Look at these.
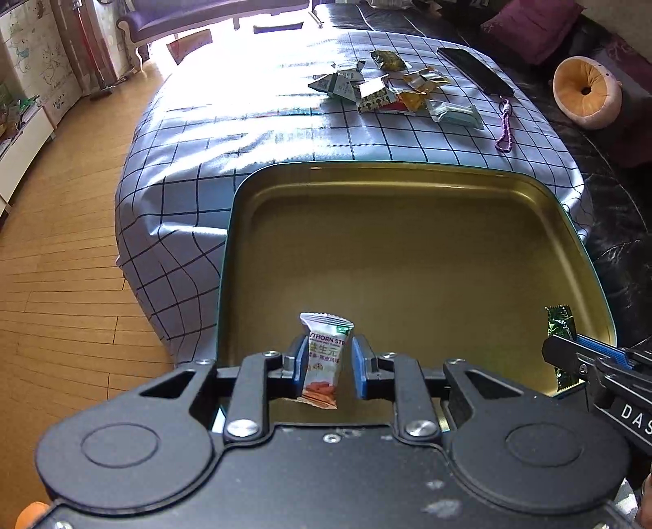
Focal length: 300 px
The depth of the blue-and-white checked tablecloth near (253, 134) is 323 mm.
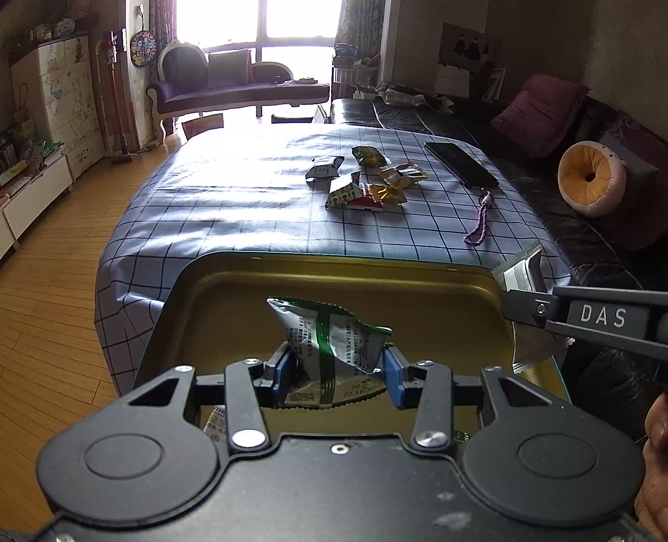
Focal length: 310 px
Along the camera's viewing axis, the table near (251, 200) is 406 mm out.
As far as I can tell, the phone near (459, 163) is 525 mm from the camera.
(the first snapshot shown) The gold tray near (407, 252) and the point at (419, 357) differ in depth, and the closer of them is the point at (419, 357).
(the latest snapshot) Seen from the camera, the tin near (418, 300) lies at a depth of 288 mm.
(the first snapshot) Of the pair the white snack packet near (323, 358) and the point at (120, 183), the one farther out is the point at (120, 183).
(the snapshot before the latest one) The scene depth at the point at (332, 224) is 255 mm.
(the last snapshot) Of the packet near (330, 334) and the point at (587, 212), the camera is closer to the packet near (330, 334).
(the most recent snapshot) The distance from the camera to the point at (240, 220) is 371 mm.
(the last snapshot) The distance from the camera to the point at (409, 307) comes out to 281 mm.
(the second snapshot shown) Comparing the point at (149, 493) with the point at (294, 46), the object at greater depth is the point at (294, 46).
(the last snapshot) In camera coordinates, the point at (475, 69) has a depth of 2017 mm.
